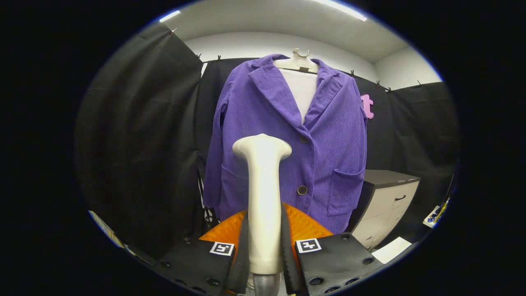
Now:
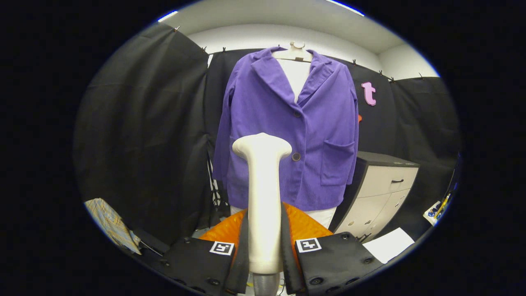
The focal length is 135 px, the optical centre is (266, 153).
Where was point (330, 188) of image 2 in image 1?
[337, 217]
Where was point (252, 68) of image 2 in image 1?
[250, 78]
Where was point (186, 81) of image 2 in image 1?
[177, 91]
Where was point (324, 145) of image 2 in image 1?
[333, 174]
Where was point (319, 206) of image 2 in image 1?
hidden
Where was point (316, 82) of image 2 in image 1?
[325, 99]
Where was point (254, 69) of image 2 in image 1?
[252, 80]
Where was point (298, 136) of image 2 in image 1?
[306, 167]
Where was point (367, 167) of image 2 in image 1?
[373, 191]
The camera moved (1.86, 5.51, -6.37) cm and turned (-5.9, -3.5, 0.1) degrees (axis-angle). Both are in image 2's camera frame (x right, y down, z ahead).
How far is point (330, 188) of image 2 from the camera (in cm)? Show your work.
Same point in image 1: (337, 217)
Lens distortion: too large to triangulate
Estimated depth ≈ 36.5 cm
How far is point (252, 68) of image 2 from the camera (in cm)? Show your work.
Same point in image 1: (250, 78)
Lens distortion: too large to triangulate
Estimated depth ≈ 34.4 cm
